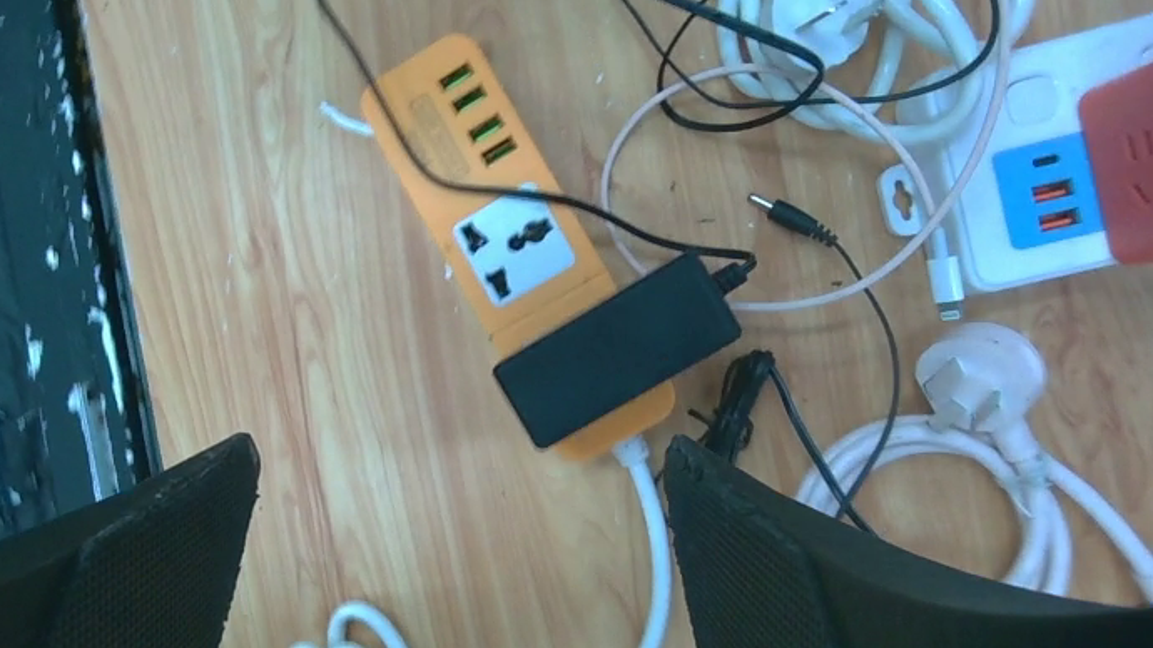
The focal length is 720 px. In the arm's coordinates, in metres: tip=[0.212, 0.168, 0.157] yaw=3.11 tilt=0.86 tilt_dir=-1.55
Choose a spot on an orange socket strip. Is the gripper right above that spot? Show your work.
Orange socket strip: pixel (457, 119)
Spot straight below the gripper: (496, 402)
Error right in the picture ≈ -0.012 m
Error up in the picture ≈ 0.105 m
Picture right, in the arm's axes = (cos(yaw), sin(yaw)) = (cos(3.11), sin(3.11)) = (-1.000, 0.032)
Picture up, in the arm's axes = (-sin(yaw), cos(yaw)) = (-0.032, -1.000)
Move = error right * picture right + error up * picture up = -0.012 * (-1.000, 0.032) + 0.105 * (-0.032, -1.000) = (0.009, -0.105) m
New position = tip + move = (0.212, 0.168) + (0.009, -0.105) = (0.221, 0.063) m
Length of the move = sqrt(0.009^2 + (-0.105)^2) = 0.105 m
Lined up (within 0.02 m)? 0.105 >= 0.02, so no
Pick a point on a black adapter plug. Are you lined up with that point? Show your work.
Black adapter plug: pixel (659, 326)
Spot straight below the gripper: (496, 402)
Error right in the picture ≈ 0.052 m
Error up in the picture ≈ 0.028 m
Picture right, in the arm's axes = (cos(yaw), sin(yaw)) = (cos(3.11), sin(3.11)) = (-1.000, 0.032)
Picture up, in the arm's axes = (-sin(yaw), cos(yaw)) = (-0.032, -1.000)
Move = error right * picture right + error up * picture up = 0.052 * (-1.000, 0.032) + 0.028 * (-0.032, -1.000) = (-0.053, -0.026) m
New position = tip + move = (0.212, 0.168) + (-0.053, -0.026) = (0.159, 0.142) m
Length of the move = sqrt((-0.053)^2 + (-0.026)^2) = 0.059 m
Lined up (within 0.02 m)? 0.059 >= 0.02, so no
